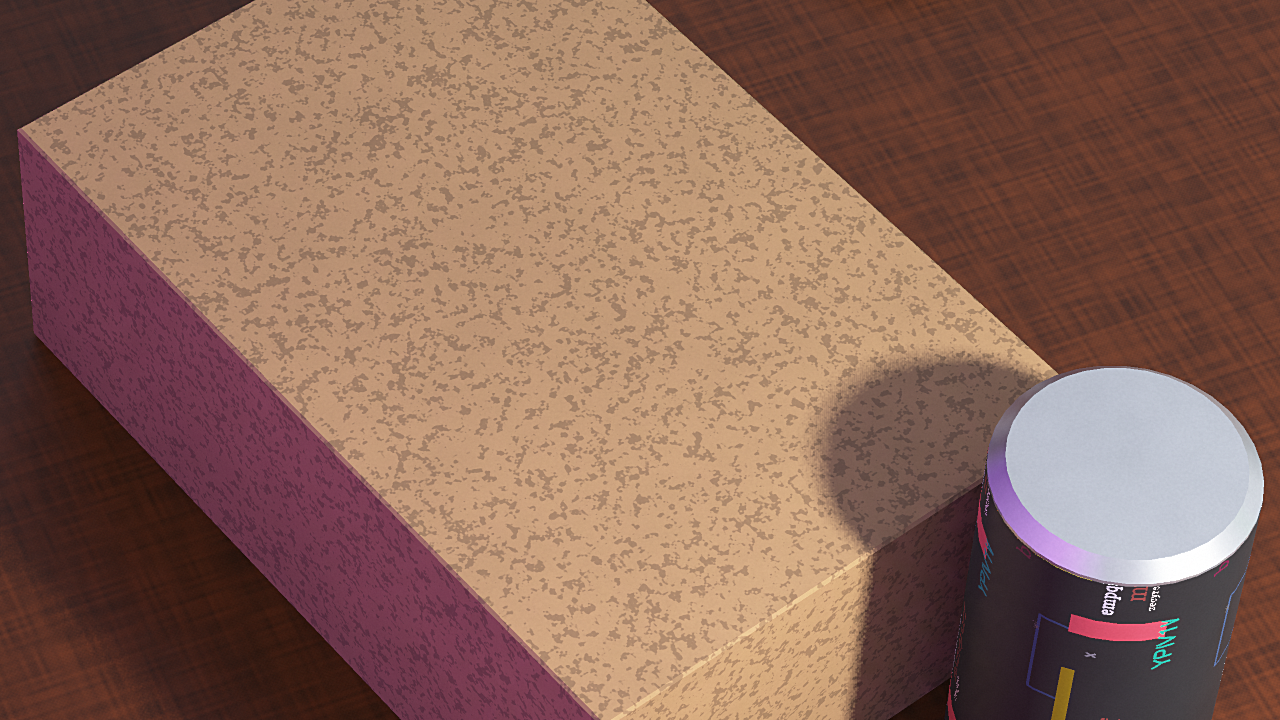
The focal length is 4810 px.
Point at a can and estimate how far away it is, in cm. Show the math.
Position in the image: (1106, 552)
Endpoints: (974, 532), (1244, 576)
Size in the image = sqrt((1244 - 974)**2 + (576 - 532)**2) = 274 px
Real size ~ 6.5 cm
Depth = focal length * real size / size in the image = 4810 * 6.5 / 274 = 114.1 cm
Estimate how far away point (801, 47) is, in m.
1.387
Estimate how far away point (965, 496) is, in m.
1.182
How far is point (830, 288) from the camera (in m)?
1.220
